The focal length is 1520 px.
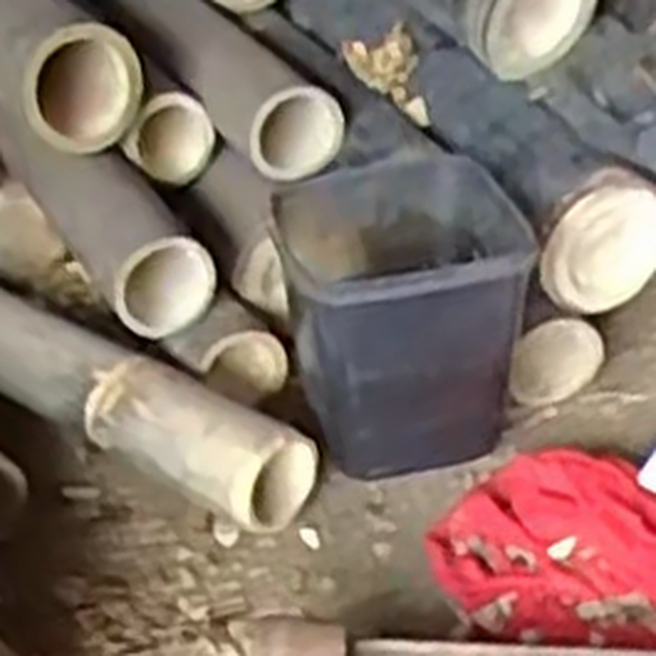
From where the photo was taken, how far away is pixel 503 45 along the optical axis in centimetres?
85.0

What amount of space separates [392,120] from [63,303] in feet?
0.76

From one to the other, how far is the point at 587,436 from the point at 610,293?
0.07 metres

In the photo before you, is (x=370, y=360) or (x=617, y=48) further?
(x=617, y=48)

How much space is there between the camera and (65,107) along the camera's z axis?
2.693 feet

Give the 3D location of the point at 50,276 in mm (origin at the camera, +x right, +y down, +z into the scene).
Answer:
(-170, -32, 932)

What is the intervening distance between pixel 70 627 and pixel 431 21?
411mm

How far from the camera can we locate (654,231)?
2.635 feet

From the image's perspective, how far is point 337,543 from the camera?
28.90 inches

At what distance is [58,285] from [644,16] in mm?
374

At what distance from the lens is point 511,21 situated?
0.84m

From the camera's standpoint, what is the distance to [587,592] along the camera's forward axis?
2.267 feet

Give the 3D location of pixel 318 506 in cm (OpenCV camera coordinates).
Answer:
(-0.5, 8.9, 75.8)

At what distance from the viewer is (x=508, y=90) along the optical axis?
0.85m

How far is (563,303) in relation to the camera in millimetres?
795

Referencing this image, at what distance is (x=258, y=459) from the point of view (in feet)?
2.34

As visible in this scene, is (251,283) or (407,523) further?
(251,283)

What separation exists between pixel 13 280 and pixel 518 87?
318 mm

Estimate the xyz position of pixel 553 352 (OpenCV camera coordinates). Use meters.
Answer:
(0.117, 0.014, 0.810)

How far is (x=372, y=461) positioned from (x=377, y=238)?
11.5 cm

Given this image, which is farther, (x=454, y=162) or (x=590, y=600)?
(x=454, y=162)
